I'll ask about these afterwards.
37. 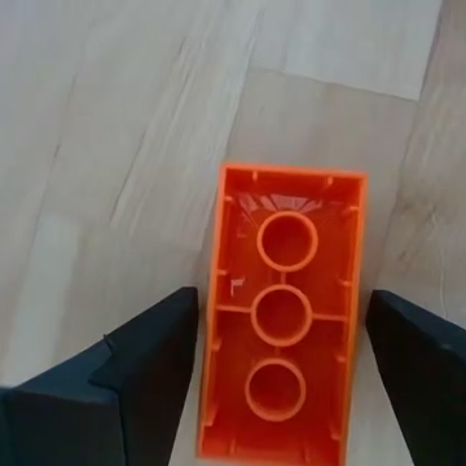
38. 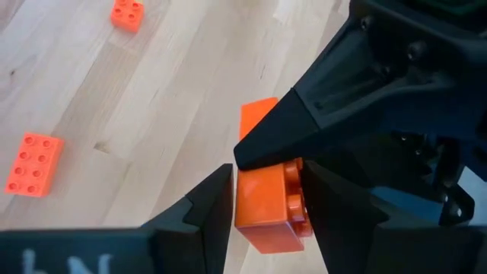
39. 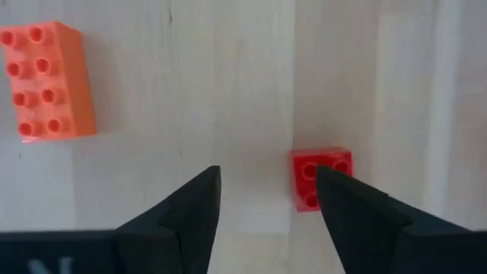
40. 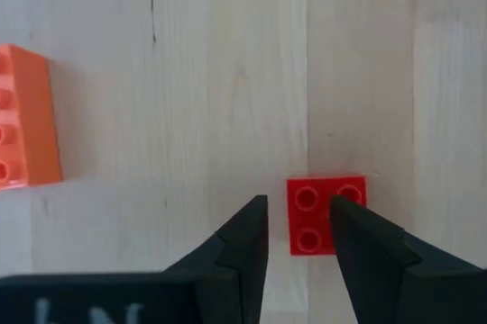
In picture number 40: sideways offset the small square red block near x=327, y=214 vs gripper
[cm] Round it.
Close to 1 cm right.
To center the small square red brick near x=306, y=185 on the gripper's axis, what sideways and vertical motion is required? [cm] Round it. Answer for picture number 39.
Needs 2 cm right and 1 cm down to point at the small square red brick near x=306, y=185.
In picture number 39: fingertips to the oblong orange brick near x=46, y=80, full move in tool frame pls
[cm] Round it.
It needs 12 cm left, 4 cm up and 4 cm forward.
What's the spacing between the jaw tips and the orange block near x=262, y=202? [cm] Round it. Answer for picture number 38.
Roughly 2 cm.
